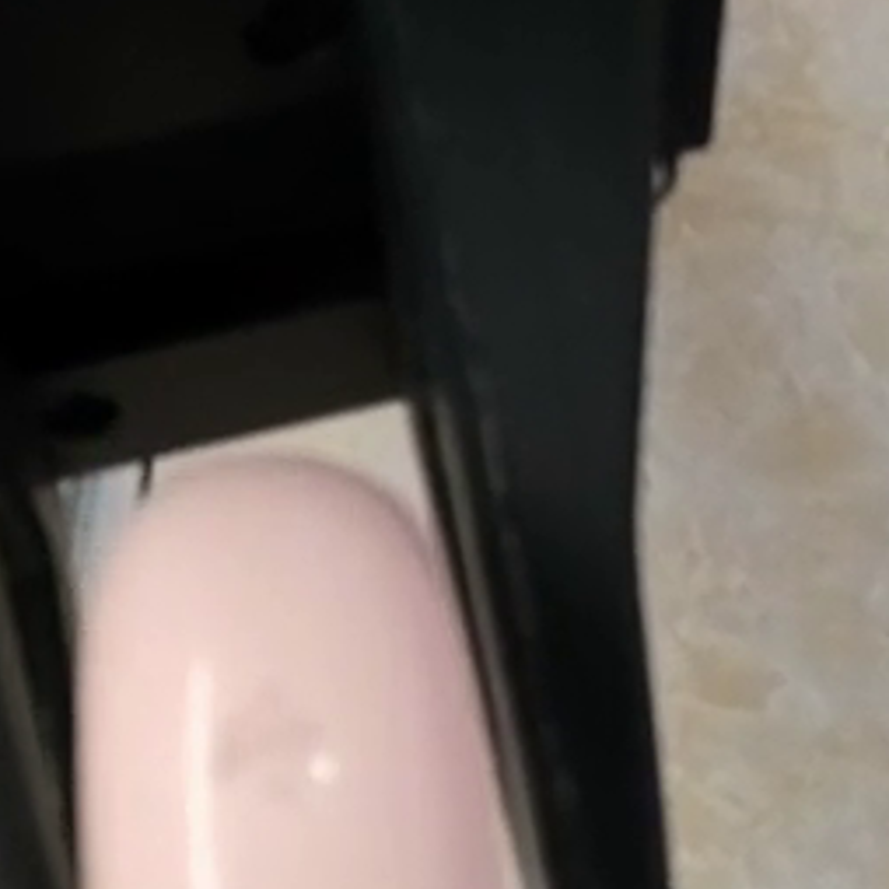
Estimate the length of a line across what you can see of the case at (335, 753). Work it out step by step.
True span: about 2.1 cm
Edges: (80, 762), (489, 749)
Span in the image = sqrt((489 - 80)^2 + (762 - 749)^2) = 409 px
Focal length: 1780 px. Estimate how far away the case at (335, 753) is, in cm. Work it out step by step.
Distance from the camera = focal length * true span / span in the image = 1780 * 2.1 / 409 = 9.1 cm
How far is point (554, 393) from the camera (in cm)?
11.0
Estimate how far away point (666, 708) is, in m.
0.394
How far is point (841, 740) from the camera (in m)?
0.383
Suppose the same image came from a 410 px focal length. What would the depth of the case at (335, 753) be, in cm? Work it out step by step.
Distance from the camera = focal length * true span / span in the image = 410 * 2.1 / 409 = 2.1 cm
